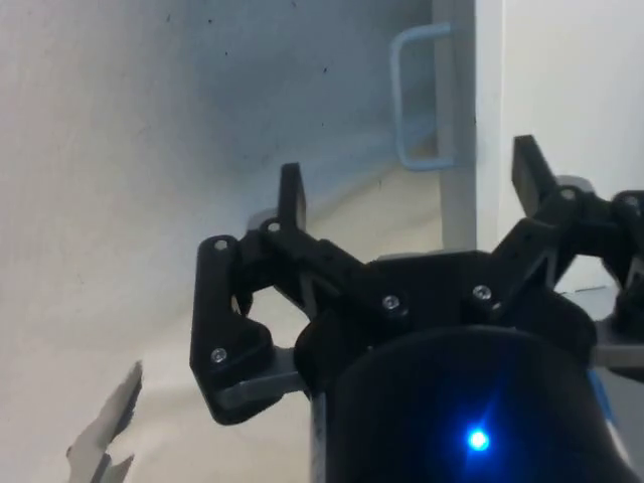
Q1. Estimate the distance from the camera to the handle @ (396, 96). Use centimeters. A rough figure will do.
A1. 52

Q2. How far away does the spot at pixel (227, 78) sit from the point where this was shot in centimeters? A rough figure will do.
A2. 46

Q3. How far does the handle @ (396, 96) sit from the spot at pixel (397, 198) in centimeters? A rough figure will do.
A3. 10

